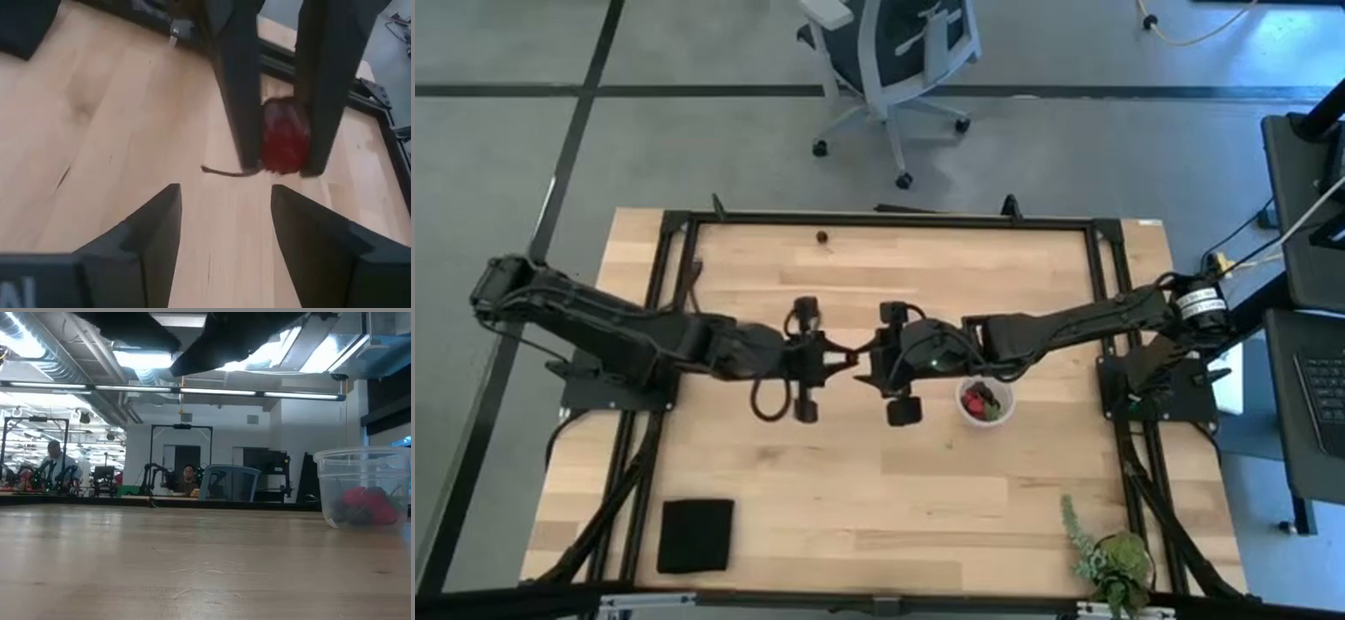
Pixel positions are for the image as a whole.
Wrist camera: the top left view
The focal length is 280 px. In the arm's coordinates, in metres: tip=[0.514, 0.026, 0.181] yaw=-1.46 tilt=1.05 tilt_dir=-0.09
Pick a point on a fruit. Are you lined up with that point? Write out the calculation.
Fruit: pixel (284, 133)
Where the gripper would land, going straight down: (136, 292)
Error right in the picture ≈ 0.008 m
Error up in the picture ≈ 0.009 m
Picture right, in the arm's axes = (cos(yaw), sin(yaw)) = (cos(-1.46), sin(-1.46)) = (0.111, -0.994)
Picture up, in the arm's axes = (-sin(yaw), cos(yaw)) = (0.994, 0.111)
Move = error right · picture right + error up · picture up = 0.008 · (0.111, -0.994) + 0.009 · (0.994, 0.111) = (0.010, -0.007) m
Goal = tip + move = (0.514, 0.026) + (0.010, -0.007) = (0.524, 0.019) m
Length of the move = √(0.010² + (-0.007)²) = 0.012 m
Lined up (within 0.02 m)? 0.012 < 0.02, so yes
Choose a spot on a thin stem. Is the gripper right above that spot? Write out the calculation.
Thin stem: pixel (220, 172)
Where the gripper would land, going straight down: (136, 292)
Error right in the picture ≈ 0.083 m
Error up in the picture ≈ 0.140 m
Picture right, in the arm's axes = (cos(yaw), sin(yaw)) = (cos(-1.46), sin(-1.46)) = (0.111, -0.994)
Picture up, in the arm's axes = (-sin(yaw), cos(yaw)) = (0.994, 0.111)
Move = error right · picture right + error up · picture up = 0.083 · (0.111, -0.994) + 0.140 · (0.994, 0.111) = (0.148, -0.067) m
Goal = tip + move = (0.514, 0.026) + (0.148, -0.067) = (0.662, -0.041) m
Length of the move = √(0.148² + (-0.067)²) = 0.162 m
Lined up (within 0.02 m)? 0.162 ≥ 0.02, so no
